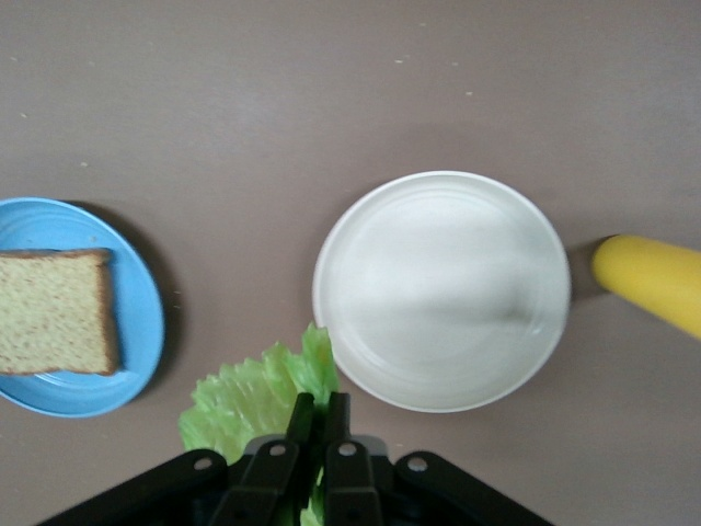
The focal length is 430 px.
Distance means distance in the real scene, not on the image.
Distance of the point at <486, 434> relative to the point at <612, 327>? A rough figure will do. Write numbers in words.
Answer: fourteen centimetres
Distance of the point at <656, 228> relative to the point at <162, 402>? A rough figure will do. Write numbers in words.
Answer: forty-six centimetres
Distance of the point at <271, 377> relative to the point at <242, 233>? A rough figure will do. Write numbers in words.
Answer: twenty-two centimetres
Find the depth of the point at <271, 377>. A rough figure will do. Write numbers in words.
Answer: sixteen centimetres
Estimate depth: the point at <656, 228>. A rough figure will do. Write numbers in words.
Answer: thirty-four centimetres
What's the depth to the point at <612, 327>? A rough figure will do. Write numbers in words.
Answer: thirty-six centimetres
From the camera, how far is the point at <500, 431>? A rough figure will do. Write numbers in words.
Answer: thirty-eight centimetres
